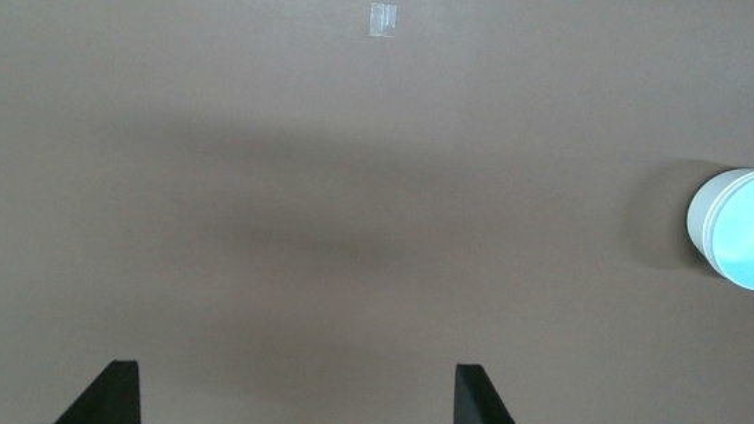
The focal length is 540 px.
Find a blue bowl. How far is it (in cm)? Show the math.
Pixel: (750, 235)
Edge pixels: (727, 170), (727, 279)
Size in pixels = 279 - 170 = 109 px
Physical size ≈ 10.9 cm
Depth = focal length × physical size / size in pixels = 540 × 10.9 / 109 = 54.0 cm
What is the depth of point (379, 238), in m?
0.565
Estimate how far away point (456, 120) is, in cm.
53.7
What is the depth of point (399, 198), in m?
0.555
